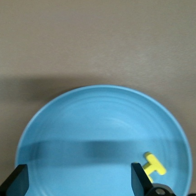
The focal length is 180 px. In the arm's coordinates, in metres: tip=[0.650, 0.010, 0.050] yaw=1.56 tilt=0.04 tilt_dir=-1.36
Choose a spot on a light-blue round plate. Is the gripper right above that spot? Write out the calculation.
Light-blue round plate: at (82, 115)
Where the gripper would land: (83, 145)
Error right in the image ~ -0.001 m
Error up in the image ~ 0.038 m
Image right, in the arm's axes = (cos(yaw), sin(yaw)) = (cos(1.56), sin(1.56)) = (0.011, 1.000)
Image up, in the arm's axes = (-sin(yaw), cos(yaw)) = (-1.000, 0.011)
Move = error right * image right + error up * image up = -0.001 * (0.011, 1.000) + 0.038 * (-1.000, 0.011) = (-0.038, -0.001) m
Target = tip + move = (0.650, 0.010) + (-0.038, -0.001) = (0.612, 0.009) m
Length of the move = sqrt((-0.038)**2 + (-0.001)**2) = 0.038 m
Lined up (within 0.02 m)? 0.038 >= 0.02, so no
